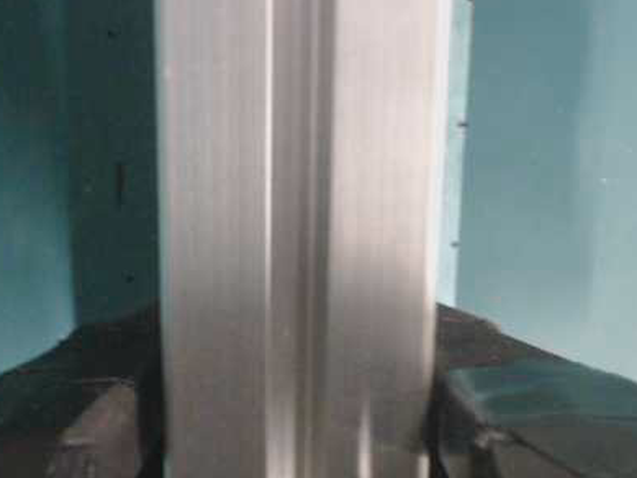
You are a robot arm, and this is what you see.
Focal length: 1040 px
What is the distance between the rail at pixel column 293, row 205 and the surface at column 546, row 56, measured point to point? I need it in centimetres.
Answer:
6.0 cm
